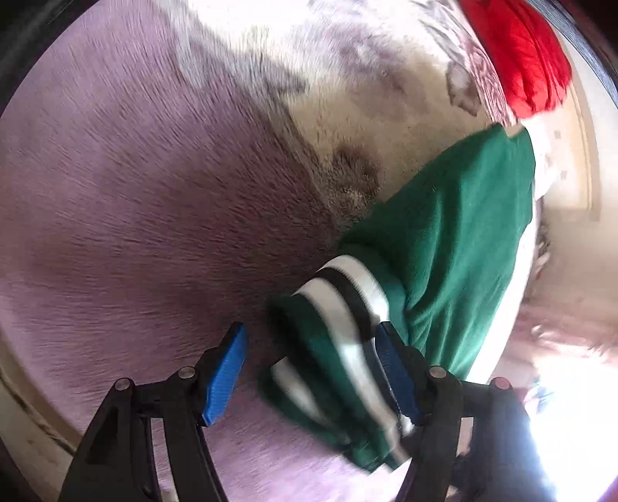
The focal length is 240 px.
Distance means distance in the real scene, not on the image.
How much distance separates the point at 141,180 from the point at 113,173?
1.8 centimetres

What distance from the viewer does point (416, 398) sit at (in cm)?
6.4

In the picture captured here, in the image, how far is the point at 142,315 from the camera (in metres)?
0.103

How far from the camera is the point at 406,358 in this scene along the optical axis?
8.4 cm

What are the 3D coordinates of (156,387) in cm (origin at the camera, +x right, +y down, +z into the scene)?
(-5.6, 4.7, 6.4)

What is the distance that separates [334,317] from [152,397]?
8.4 centimetres

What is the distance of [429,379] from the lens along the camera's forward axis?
6.9 centimetres

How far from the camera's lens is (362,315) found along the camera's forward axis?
10.6 centimetres

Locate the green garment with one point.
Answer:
(456,239)

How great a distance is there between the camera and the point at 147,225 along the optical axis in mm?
103

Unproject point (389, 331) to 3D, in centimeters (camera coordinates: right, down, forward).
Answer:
(3.7, 3.3, 10.2)

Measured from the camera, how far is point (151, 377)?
10.5 centimetres

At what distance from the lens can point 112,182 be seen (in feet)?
0.290

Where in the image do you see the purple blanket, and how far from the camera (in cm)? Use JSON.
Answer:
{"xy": [135, 216], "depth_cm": 9.9}

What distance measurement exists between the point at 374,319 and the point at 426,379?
41 mm

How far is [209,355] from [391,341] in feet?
0.254
